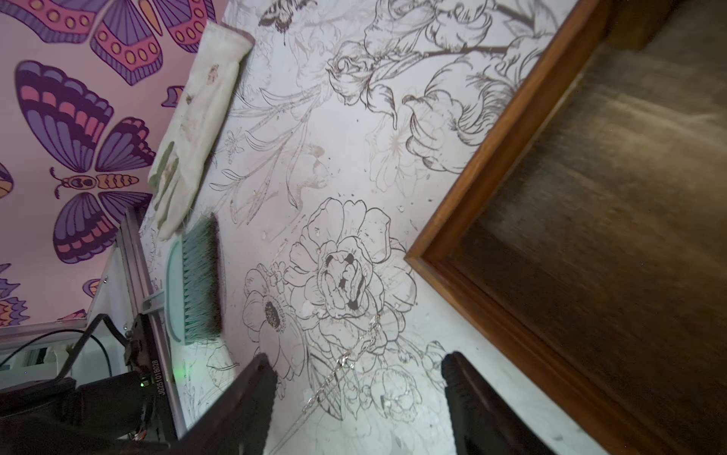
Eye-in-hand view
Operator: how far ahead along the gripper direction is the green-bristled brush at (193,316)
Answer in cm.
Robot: Still 14 cm.
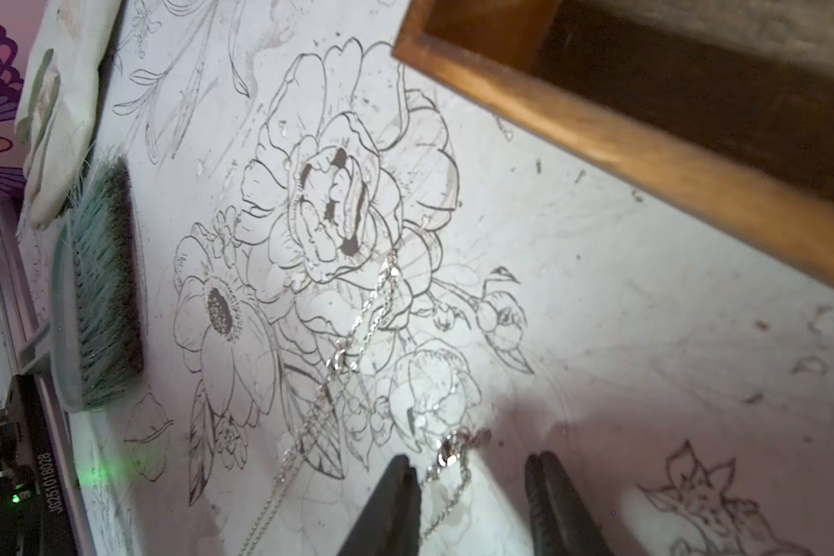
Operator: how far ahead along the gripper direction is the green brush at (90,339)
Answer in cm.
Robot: Still 13 cm.
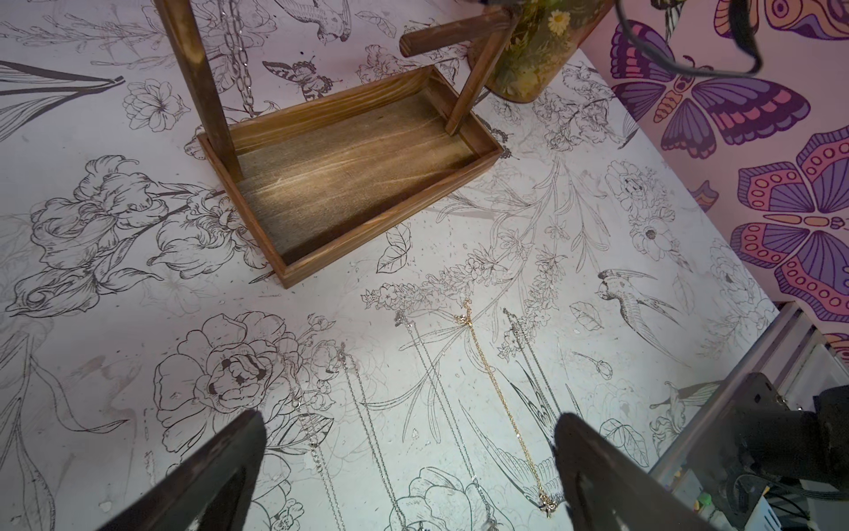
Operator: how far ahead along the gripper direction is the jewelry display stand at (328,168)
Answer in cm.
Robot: Still 28 cm.
